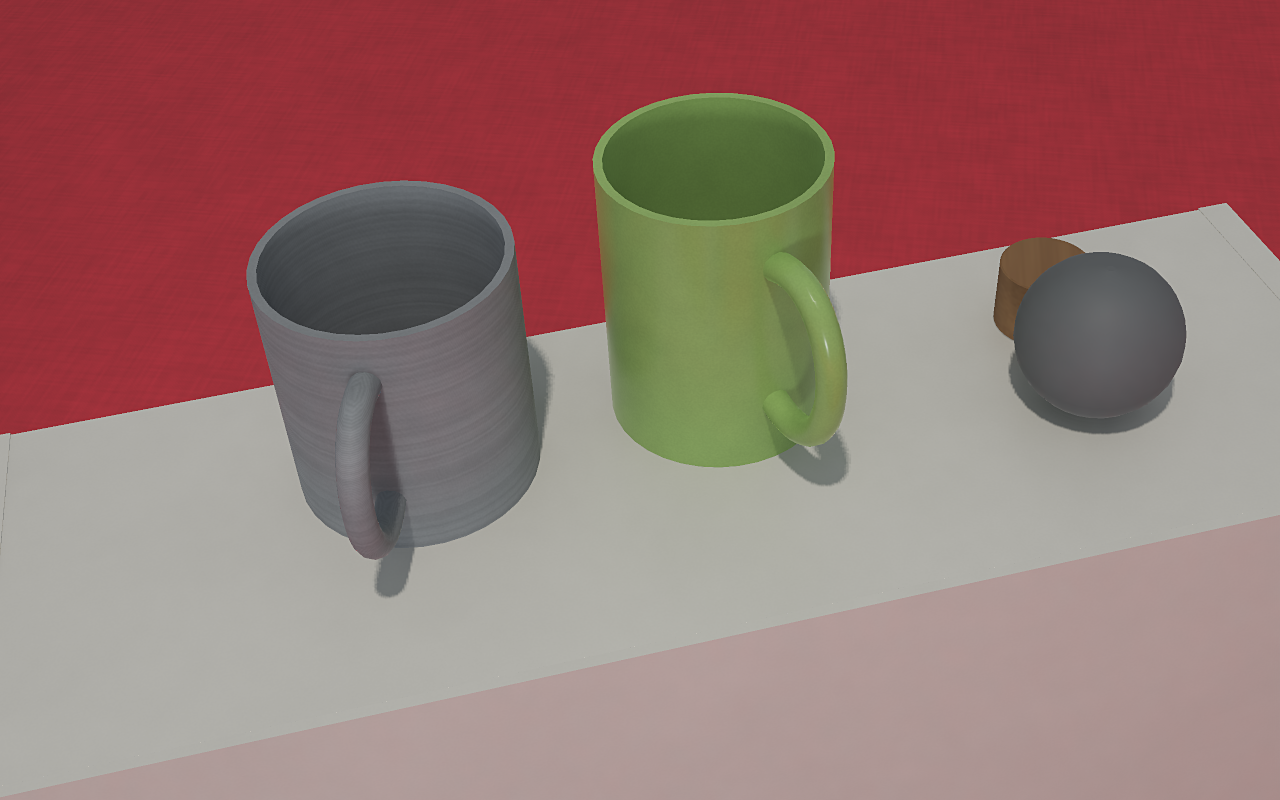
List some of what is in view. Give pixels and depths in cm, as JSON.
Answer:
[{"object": "mug", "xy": [402, 381], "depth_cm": 47.8}]

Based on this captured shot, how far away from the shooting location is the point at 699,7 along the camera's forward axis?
1648 millimetres

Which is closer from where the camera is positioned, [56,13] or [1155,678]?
[1155,678]

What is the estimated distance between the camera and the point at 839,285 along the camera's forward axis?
0.62m

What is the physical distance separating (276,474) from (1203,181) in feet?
3.42

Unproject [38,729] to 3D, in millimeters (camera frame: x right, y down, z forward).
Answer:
(-180, 99, 477)

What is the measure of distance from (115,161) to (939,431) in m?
1.12

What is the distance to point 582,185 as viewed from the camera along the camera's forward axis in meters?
1.41

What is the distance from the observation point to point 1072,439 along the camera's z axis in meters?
0.55

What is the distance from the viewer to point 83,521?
54.2 centimetres

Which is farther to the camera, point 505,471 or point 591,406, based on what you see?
point 591,406

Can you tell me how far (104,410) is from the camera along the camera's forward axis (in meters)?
1.22

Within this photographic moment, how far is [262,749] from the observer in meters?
0.47

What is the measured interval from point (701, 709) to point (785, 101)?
42.05 inches

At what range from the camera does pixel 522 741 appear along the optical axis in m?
0.50

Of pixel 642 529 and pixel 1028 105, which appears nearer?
pixel 642 529

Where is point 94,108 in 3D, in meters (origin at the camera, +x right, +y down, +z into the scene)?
(-0.533, -0.285, 1.556)

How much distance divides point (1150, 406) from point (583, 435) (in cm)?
19.9
